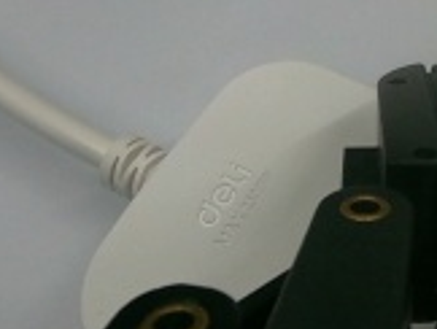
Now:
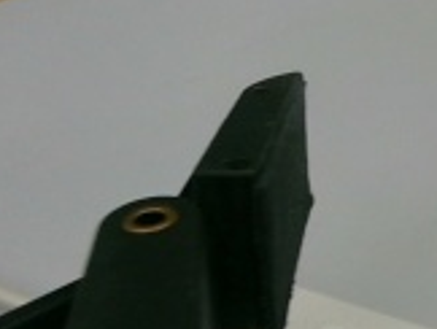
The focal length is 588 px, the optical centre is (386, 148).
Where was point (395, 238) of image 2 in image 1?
out of view
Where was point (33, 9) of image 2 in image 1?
out of view
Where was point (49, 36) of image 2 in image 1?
out of view
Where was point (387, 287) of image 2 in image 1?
out of view
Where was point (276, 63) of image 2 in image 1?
out of view
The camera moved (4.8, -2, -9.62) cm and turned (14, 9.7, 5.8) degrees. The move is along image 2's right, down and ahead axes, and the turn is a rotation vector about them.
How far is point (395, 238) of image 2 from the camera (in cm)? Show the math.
In image 1: out of view, so can't triangulate
Estimated depth ≈ 26.6 cm
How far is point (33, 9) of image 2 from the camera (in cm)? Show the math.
In image 1: out of view, so can't triangulate
Estimated depth ≈ 35.8 cm
